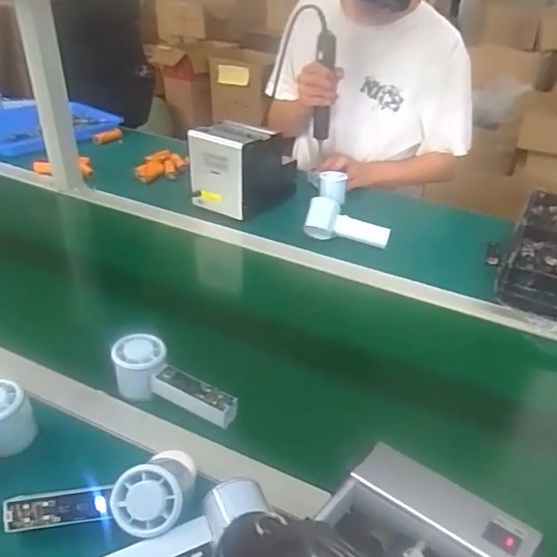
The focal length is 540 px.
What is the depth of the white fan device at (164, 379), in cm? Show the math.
Edges: (111, 360), (236, 398)
Real size ≈ 14.7 cm
Size in the image = sqrt((236 - 111)^2 + (398 - 360)^2) = 131 px
Distance = focal length * real size / size in the image = 540 * 14.7 / 131 = 60.6 cm
